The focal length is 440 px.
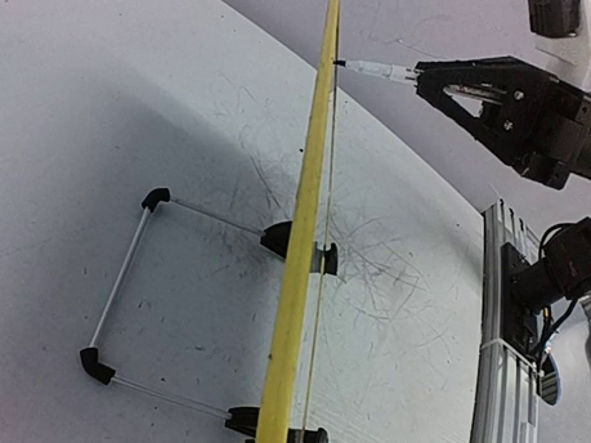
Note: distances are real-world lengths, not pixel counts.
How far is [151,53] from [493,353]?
0.520 metres

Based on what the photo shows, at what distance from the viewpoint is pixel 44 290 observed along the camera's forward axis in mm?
246

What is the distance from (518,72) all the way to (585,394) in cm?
58.8

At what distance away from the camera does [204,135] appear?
41.4 cm

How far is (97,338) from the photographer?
25.0cm

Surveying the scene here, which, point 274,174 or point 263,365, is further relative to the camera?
point 274,174

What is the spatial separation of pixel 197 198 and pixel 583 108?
29.7 centimetres

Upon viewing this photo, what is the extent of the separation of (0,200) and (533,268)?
59.9 centimetres

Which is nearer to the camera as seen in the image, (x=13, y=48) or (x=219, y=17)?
(x=13, y=48)

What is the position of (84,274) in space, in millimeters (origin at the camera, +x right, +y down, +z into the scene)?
(-141, 35, 268)

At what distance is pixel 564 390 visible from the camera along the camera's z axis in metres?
0.525

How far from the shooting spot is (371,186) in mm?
526

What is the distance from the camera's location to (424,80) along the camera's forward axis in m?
0.257

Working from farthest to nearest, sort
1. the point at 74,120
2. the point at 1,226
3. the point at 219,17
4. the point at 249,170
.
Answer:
the point at 219,17 → the point at 249,170 → the point at 74,120 → the point at 1,226

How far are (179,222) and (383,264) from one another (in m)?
0.219

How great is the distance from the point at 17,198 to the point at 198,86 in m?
0.246

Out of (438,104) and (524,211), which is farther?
(524,211)

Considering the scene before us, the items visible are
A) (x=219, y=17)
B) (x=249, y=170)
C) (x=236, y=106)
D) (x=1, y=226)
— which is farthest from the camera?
(x=219, y=17)

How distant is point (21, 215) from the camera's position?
0.263 meters

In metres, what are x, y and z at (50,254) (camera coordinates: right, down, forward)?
(-0.164, 0.021, 0.262)

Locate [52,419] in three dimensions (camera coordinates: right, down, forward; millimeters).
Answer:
(-138, 112, 205)

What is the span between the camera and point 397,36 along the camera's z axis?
1.980ft

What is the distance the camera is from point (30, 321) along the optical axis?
0.230 metres
